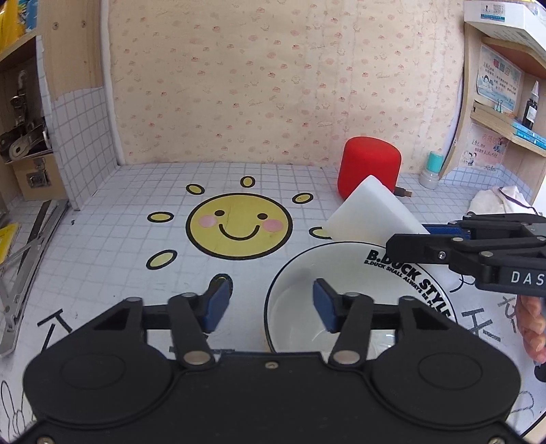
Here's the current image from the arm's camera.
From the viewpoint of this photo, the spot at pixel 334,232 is 18.3 cm away.
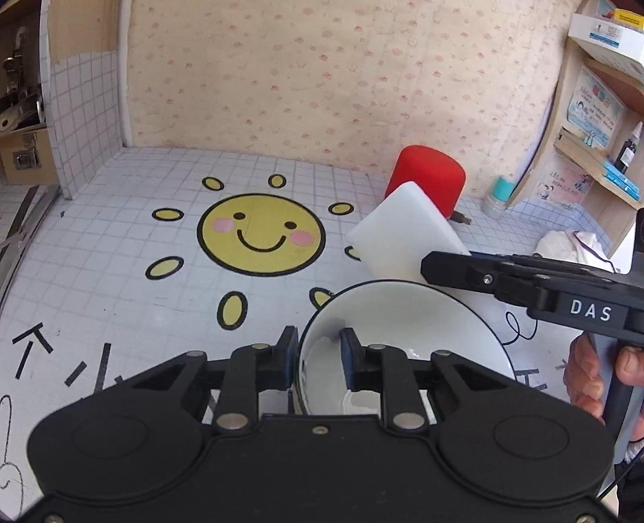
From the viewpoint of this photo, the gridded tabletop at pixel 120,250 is 21.6 cm away.
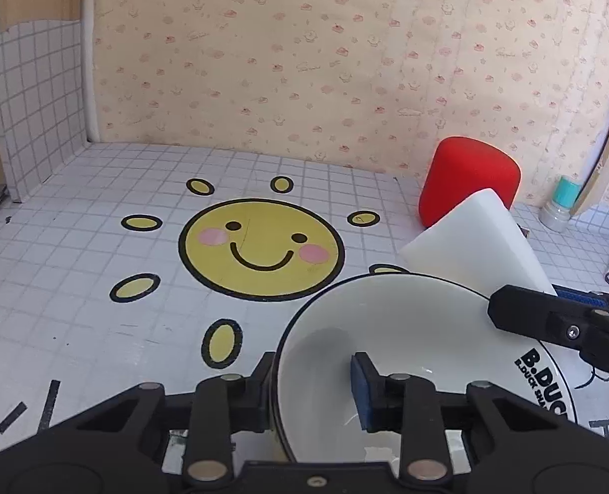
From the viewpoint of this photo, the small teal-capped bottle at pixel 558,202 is 35.4 cm away.
